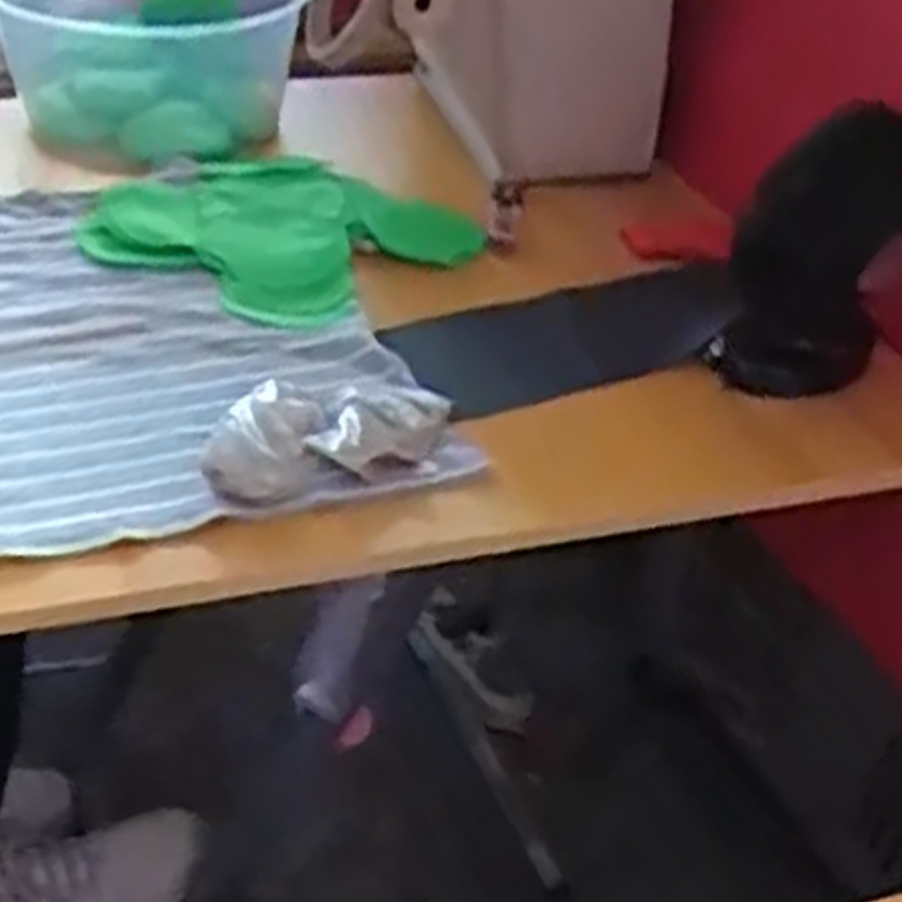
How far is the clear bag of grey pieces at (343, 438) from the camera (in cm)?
67.3
